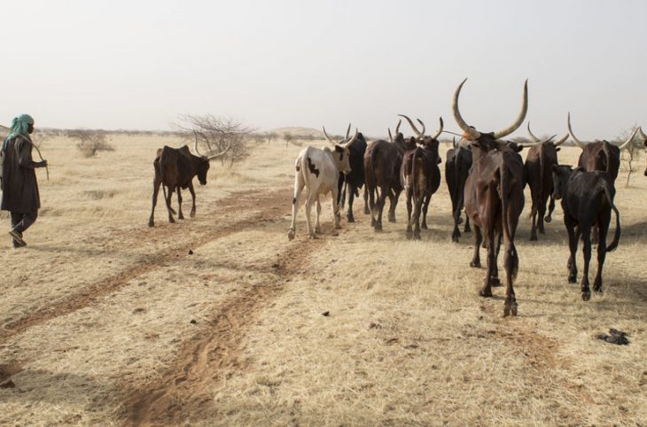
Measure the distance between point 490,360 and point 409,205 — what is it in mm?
5063

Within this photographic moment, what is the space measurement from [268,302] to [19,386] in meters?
2.64

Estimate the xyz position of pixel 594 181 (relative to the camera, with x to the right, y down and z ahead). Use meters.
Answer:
(3.27, -0.39, 5.83)

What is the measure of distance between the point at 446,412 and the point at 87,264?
599 centimetres

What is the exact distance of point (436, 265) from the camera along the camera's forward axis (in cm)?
713

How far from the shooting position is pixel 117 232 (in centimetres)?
970

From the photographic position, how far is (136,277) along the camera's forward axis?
6746 mm

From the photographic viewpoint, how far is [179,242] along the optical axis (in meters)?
8.98

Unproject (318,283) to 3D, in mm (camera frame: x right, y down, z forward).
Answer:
(-66, 951, 6523)

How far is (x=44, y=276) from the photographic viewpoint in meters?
6.70

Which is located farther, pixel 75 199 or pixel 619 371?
pixel 75 199

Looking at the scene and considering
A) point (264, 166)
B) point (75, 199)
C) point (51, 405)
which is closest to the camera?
point (51, 405)

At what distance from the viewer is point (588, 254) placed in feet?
18.8

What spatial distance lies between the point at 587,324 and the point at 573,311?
0.36 m

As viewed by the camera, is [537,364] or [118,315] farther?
[118,315]

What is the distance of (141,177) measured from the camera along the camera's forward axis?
1970 cm

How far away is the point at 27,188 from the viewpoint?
27.7 feet

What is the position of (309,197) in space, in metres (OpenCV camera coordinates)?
(-0.26, -0.29, 9.17)

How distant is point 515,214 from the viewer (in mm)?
5281

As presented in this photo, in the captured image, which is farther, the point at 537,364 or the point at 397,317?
the point at 397,317

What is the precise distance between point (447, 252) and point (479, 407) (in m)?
4.78

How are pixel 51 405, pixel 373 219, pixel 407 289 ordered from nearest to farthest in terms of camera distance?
pixel 51 405, pixel 407 289, pixel 373 219

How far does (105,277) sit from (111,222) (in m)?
4.21
